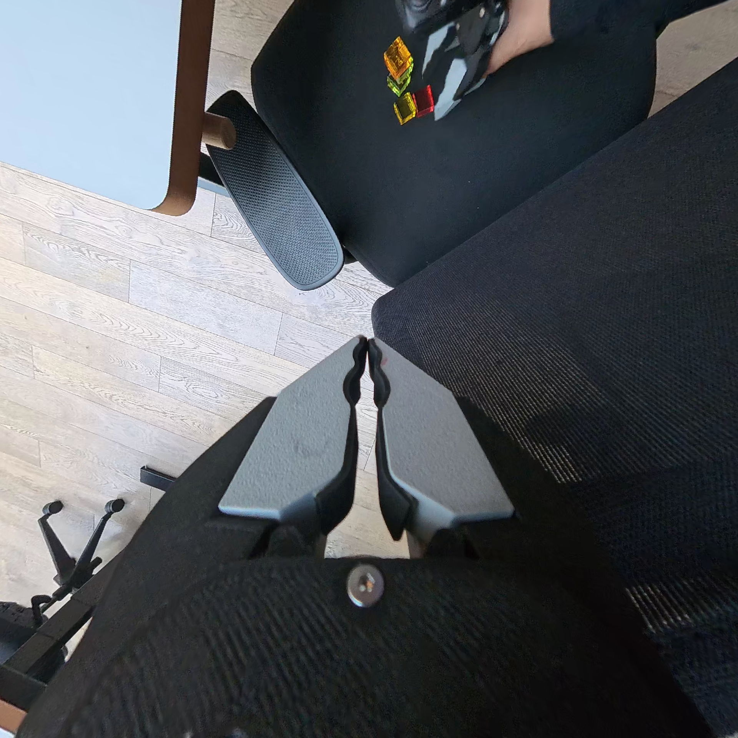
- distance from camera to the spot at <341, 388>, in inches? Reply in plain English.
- About 3.9 inches from the camera.
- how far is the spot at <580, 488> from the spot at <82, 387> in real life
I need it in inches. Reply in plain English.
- Somewhere around 70.9 inches.
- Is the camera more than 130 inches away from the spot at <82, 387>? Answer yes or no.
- No
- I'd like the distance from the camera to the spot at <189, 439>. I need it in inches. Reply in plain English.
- Roughly 52.2 inches.
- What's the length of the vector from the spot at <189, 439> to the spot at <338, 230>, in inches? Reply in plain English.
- Roughly 47.3 inches.
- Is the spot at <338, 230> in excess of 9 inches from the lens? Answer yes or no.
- Yes
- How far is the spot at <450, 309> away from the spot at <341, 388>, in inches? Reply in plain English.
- Roughly 7.9 inches.
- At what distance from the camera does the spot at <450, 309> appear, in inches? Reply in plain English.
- I'd estimate 10.8 inches.
